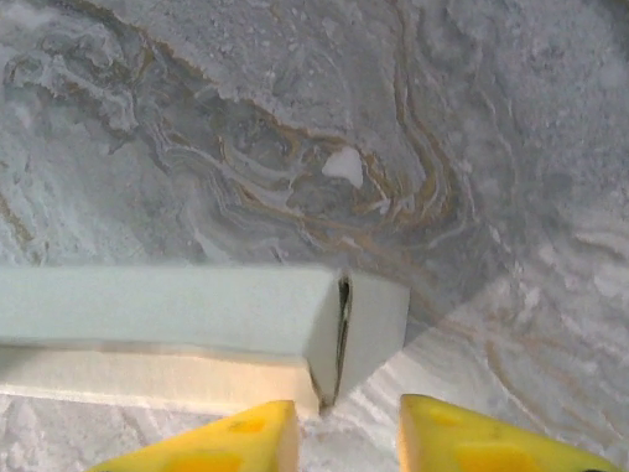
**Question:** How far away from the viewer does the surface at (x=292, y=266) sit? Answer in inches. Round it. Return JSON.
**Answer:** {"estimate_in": 9}

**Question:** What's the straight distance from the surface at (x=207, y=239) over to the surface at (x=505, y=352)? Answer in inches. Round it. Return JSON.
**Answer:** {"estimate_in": 6}

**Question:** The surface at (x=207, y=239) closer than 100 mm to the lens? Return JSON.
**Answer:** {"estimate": false}

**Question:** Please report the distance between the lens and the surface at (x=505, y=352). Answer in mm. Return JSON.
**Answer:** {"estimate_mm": 204}

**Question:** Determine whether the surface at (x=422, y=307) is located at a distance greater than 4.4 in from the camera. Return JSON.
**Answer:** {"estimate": true}

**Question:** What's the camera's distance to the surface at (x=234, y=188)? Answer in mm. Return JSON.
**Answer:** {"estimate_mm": 251}

